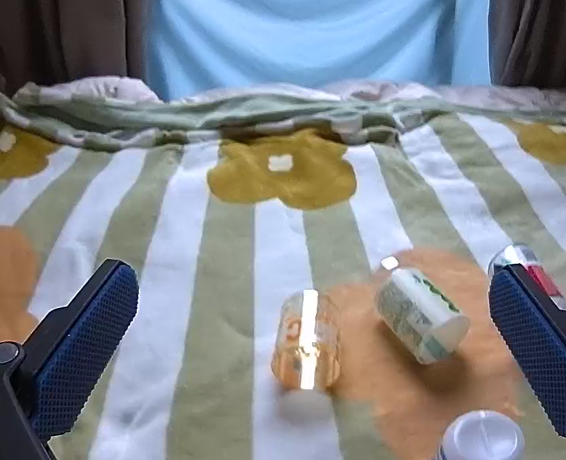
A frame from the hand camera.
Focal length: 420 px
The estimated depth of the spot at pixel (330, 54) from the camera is 1.02 m.
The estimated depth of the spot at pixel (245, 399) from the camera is 0.32 m.
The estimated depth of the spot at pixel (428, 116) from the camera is 0.72 m.
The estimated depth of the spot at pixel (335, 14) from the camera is 0.97 m.
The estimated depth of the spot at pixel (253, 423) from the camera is 0.30 m.
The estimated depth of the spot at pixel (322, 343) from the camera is 0.32 m.
